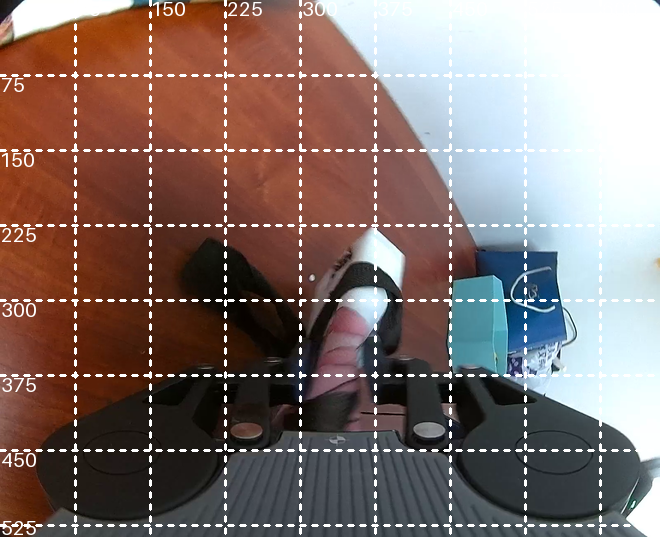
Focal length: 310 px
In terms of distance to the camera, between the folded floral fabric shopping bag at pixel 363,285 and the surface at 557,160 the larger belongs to the surface at 557,160.
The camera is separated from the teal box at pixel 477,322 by 48.2 centimetres.
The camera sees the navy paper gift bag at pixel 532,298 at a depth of 59.9 centimetres.
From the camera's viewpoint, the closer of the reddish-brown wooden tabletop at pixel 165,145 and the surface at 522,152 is the reddish-brown wooden tabletop at pixel 165,145.
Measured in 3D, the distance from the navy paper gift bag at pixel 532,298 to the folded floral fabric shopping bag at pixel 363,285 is 62.1 centimetres.
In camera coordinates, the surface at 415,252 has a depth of 42.7 centimetres.
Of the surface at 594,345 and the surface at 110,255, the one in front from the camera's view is the surface at 110,255.
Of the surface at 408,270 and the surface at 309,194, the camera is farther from the surface at 408,270.
